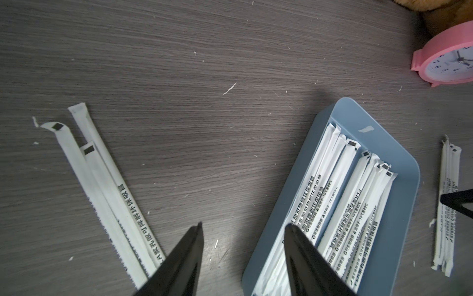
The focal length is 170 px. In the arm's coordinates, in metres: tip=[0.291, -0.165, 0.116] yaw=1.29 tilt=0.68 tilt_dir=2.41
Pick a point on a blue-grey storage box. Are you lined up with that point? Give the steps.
Blue-grey storage box: at (345, 114)
Spot straight below the gripper: (211, 202)
Offset right in the picture ≈ 0.177 m
Offset up in the picture ≈ 0.103 m
Picture right, in the arm's axes = (cos(yaw), sin(yaw)) = (cos(1.29), sin(1.29)) = (0.277, 0.961)
Picture up, in the arm's axes = (-sin(yaw), cos(yaw)) = (-0.961, 0.277)
Move = offset right · picture right + offset up · picture up = 0.177 · (0.277, 0.961) + 0.103 · (-0.961, 0.277) = (-0.050, 0.199) m
New position = tip + move = (0.291, -0.165) + (-0.050, 0.199) = (0.241, 0.034) m
Distance to move = √((-0.050)² + 0.199²) = 0.205 m
Lined up (within 0.02 m)? 0.205 ≥ 0.02, so no
